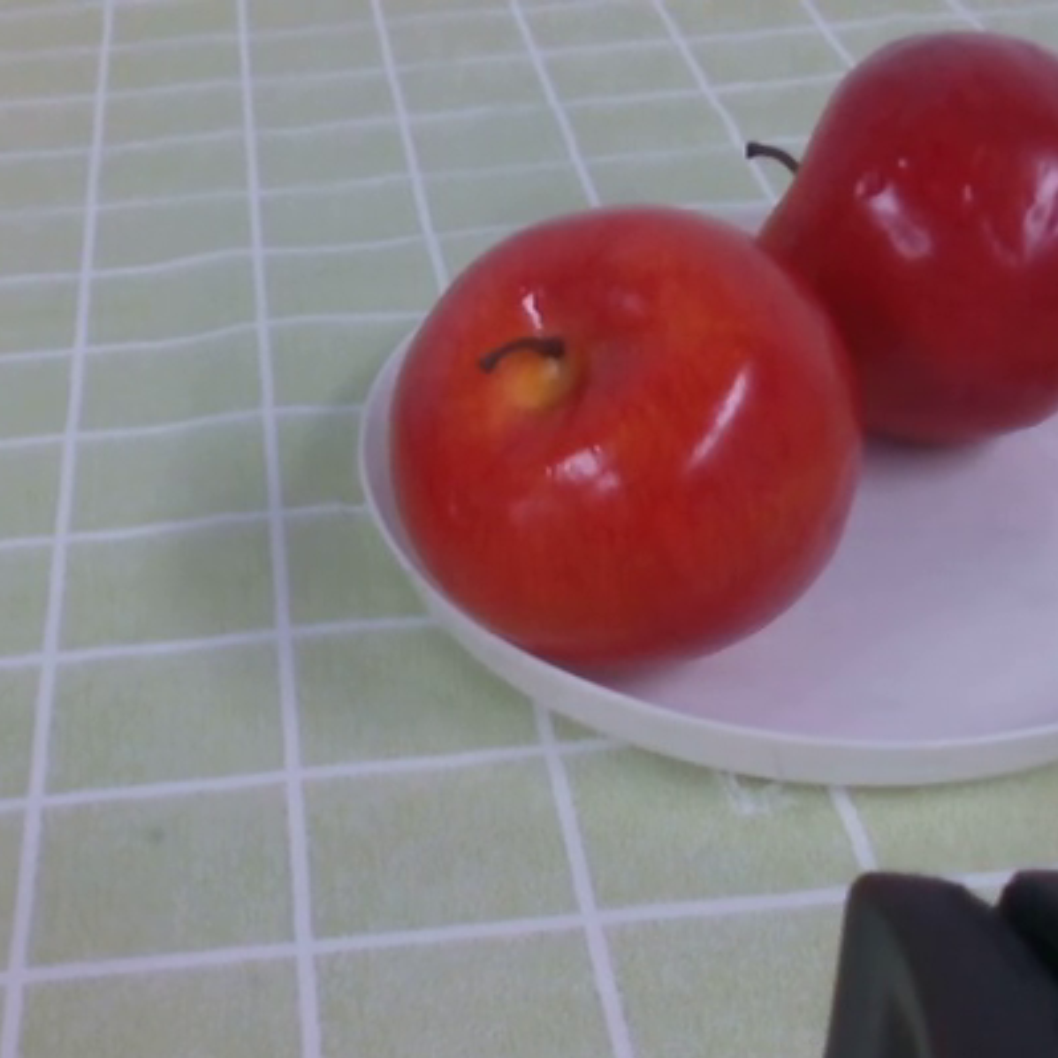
the apple located at (624, 436) grip opening - 8.1 cm
